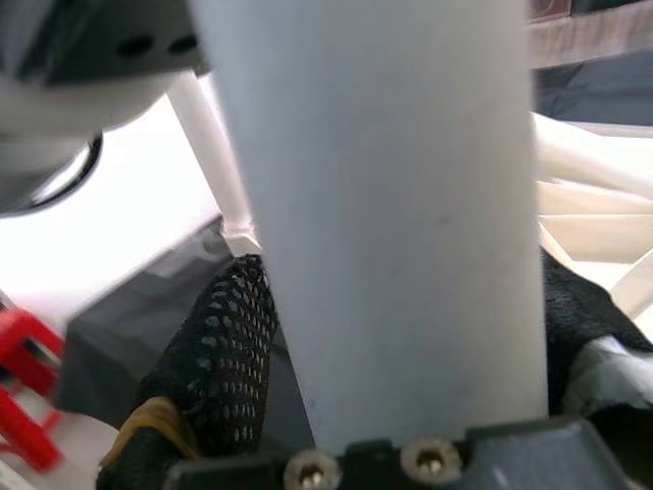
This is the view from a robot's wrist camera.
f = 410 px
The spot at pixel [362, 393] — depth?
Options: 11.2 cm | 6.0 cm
6.0 cm
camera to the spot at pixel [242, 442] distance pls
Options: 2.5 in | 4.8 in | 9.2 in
2.5 in
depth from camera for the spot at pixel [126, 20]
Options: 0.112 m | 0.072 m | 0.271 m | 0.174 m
0.072 m
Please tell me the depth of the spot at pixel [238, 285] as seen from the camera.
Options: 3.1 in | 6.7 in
3.1 in
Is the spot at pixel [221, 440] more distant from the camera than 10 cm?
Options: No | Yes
No
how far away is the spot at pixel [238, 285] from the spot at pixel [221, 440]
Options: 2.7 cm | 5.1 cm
2.7 cm
